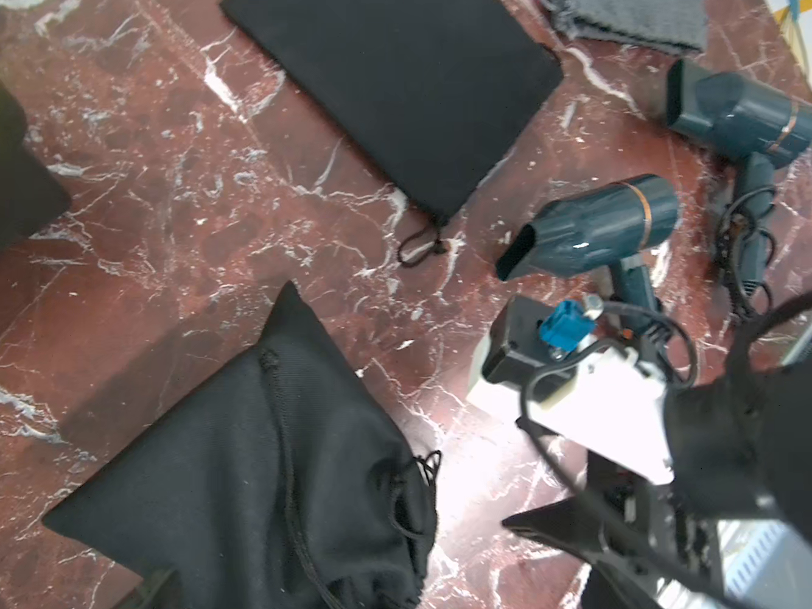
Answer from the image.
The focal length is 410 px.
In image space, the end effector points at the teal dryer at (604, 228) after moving up.
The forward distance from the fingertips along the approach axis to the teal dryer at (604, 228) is 29 cm.
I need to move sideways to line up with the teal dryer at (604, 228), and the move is 19 cm right.
